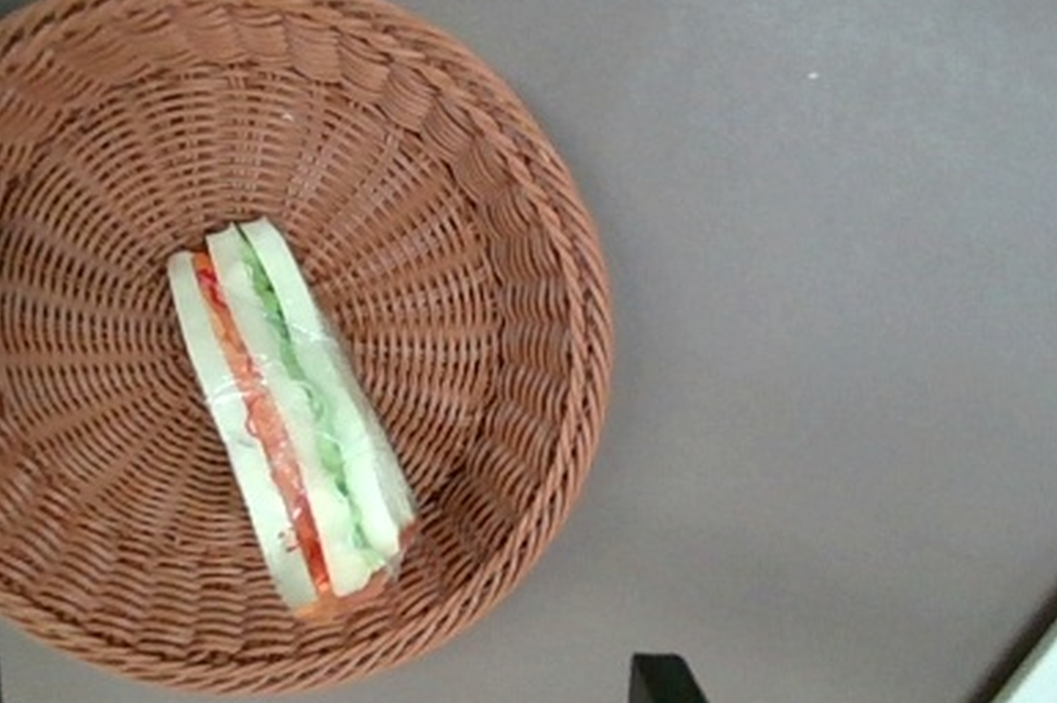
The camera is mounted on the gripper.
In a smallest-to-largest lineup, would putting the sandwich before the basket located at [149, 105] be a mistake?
no
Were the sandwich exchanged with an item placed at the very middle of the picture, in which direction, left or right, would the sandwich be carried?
right
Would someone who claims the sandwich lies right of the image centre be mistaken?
yes
